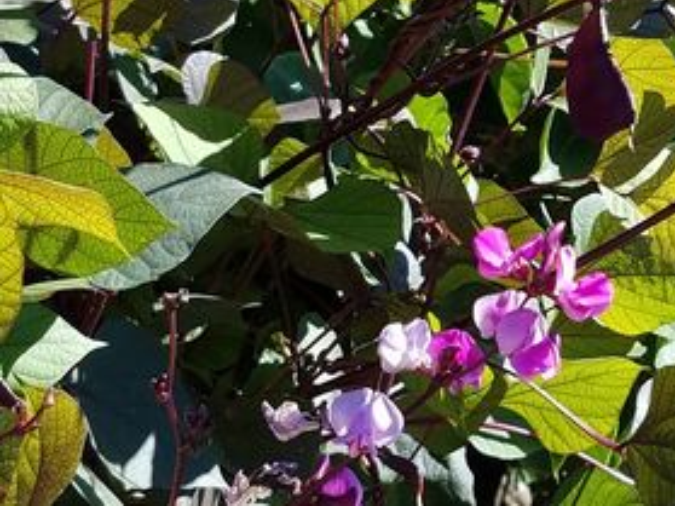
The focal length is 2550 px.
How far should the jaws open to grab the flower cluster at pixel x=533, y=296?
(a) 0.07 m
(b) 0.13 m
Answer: (a) 0.07 m
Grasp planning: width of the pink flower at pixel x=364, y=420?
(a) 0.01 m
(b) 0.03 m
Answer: (b) 0.03 m
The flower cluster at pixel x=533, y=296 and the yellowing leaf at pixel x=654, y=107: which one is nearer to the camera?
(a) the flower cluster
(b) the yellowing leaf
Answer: (a) the flower cluster
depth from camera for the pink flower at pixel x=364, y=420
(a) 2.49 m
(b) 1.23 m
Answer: (b) 1.23 m
